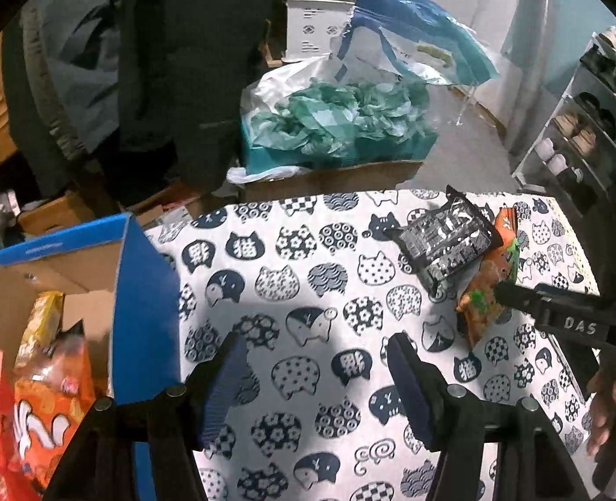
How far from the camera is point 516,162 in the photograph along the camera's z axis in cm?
104.9

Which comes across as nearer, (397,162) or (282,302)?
(282,302)

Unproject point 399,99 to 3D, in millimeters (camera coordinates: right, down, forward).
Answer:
(132, -223, 337)

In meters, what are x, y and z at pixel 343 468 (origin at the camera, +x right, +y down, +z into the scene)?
(0.029, 0.183, 0.172)

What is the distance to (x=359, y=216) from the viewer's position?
293mm

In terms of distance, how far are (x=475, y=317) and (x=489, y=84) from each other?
5.533 feet

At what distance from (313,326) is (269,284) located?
56mm

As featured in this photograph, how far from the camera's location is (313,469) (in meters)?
0.168

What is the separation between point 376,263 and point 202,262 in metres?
0.178

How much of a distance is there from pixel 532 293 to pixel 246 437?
0.786ft

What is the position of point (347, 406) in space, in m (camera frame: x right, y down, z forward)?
(0.034, 0.134, 0.204)

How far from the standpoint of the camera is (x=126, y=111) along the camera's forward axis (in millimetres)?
355

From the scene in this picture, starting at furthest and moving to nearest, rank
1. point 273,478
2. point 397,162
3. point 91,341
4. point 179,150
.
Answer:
point 397,162 > point 179,150 > point 91,341 > point 273,478

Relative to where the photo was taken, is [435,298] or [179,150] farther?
[179,150]

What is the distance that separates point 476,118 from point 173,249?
167.6 cm

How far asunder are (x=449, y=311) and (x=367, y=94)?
13.14 inches

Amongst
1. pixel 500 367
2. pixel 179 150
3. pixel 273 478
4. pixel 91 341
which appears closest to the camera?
pixel 273 478

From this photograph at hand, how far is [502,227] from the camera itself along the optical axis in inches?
9.85

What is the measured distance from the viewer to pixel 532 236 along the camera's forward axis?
314mm

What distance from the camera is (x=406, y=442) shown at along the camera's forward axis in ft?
0.617

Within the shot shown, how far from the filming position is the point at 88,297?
23.0cm

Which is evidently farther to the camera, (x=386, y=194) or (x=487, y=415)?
(x=386, y=194)

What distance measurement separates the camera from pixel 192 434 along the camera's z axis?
59mm
